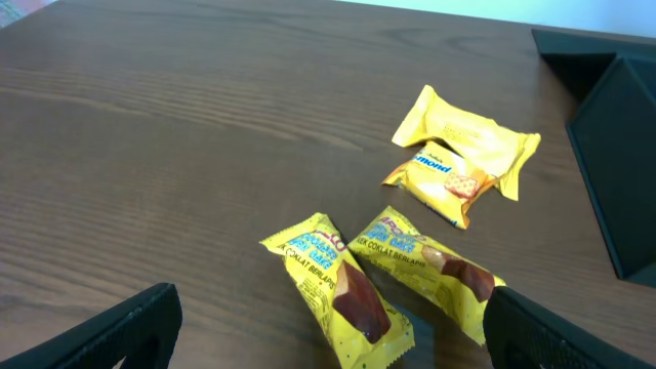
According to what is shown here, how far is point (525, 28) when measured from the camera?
0.51 meters

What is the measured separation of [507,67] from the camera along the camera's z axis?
42.7 cm

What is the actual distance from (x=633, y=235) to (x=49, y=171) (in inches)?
18.23

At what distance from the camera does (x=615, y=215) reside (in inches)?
9.99

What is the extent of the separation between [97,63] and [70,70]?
0.03 meters

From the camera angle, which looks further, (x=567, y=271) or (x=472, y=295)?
(x=567, y=271)

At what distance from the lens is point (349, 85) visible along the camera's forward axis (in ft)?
1.27

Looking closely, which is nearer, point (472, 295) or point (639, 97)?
point (472, 295)

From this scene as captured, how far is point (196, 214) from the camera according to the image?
10.28 inches

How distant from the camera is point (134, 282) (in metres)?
0.22

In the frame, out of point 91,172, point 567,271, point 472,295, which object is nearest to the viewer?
point 472,295

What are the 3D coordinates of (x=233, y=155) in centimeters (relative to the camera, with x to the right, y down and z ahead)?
(-8.9, -2.7, 30.6)

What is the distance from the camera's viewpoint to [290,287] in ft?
0.74

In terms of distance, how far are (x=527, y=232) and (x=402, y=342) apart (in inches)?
5.90

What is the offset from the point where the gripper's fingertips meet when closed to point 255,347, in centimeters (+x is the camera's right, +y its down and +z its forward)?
(-4.4, 6.4, 10.4)

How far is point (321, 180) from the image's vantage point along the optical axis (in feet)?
0.95

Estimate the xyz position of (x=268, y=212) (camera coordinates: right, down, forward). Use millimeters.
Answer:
(-50, 22, 265)

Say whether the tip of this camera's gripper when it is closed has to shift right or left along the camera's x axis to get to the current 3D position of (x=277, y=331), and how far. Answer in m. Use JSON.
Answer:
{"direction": "left", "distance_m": 0.032}

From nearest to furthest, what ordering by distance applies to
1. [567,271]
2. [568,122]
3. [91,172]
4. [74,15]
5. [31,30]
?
[567,271], [91,172], [568,122], [31,30], [74,15]

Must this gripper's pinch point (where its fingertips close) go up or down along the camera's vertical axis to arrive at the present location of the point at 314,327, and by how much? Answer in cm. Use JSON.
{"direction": "down", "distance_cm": 5.6}

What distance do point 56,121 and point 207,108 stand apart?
0.15 m

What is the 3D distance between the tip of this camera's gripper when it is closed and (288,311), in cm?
13.1

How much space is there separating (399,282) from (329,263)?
5.8 cm

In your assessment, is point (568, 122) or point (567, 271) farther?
point (568, 122)

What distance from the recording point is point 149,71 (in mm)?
395

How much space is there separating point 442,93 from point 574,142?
141mm

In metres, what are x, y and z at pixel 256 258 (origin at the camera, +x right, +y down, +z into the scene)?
(-0.053, 0.053, 0.238)
